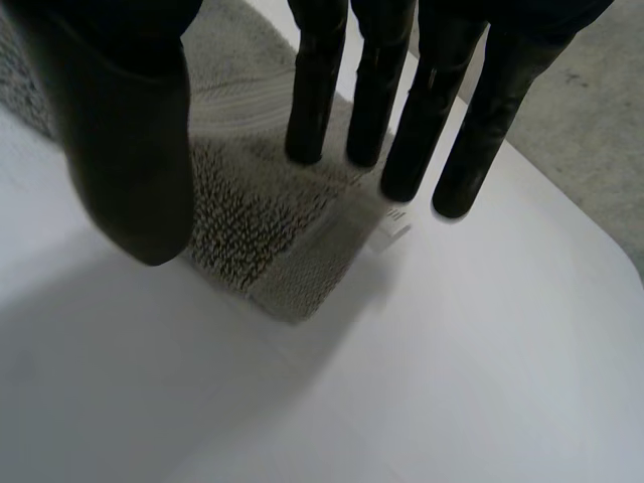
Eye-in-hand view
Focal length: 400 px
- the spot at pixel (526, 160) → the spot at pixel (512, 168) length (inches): 3.2
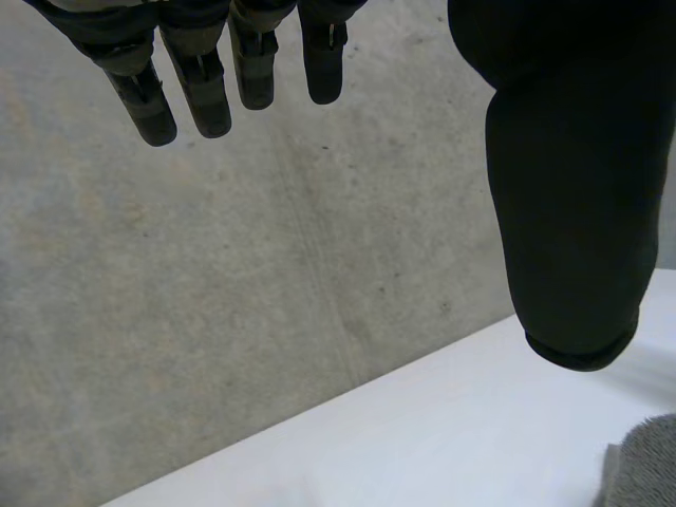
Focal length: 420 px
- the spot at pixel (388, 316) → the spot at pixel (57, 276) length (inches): 21.1
